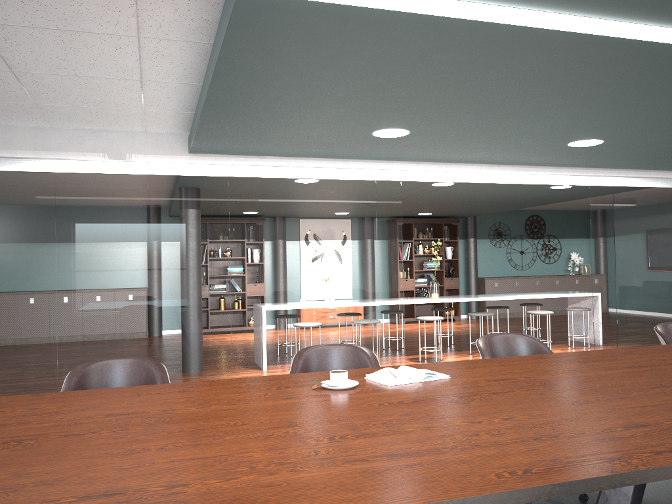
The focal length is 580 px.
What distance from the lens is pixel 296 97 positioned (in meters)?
3.04

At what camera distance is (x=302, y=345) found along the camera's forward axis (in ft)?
15.8

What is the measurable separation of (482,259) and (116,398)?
10.7m

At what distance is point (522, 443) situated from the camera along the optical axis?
1.44 meters

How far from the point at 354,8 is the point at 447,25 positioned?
390 millimetres

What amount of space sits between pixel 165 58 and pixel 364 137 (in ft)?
5.15

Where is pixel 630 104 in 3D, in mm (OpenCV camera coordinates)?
(1674, -840, 3303)

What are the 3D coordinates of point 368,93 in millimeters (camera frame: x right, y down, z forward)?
(167, -815, 2993)

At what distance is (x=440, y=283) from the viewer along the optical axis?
11.3 meters

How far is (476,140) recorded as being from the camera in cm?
423

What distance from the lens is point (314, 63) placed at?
253 cm

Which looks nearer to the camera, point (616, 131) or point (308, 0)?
point (308, 0)

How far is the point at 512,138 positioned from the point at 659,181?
9.00 feet

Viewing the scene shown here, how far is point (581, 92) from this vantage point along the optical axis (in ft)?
10.0

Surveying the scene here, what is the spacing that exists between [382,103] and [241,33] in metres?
1.17

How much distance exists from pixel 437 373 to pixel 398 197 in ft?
9.76

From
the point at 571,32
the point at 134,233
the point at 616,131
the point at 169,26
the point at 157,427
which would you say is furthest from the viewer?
the point at 134,233

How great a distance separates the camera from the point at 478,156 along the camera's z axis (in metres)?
4.87

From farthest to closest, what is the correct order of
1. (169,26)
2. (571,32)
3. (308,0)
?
(169,26), (571,32), (308,0)

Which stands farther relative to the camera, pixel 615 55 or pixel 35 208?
pixel 35 208

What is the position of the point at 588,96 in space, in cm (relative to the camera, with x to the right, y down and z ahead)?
(136, -84, 313)

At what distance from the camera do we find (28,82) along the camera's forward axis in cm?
320

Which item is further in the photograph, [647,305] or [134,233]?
[647,305]
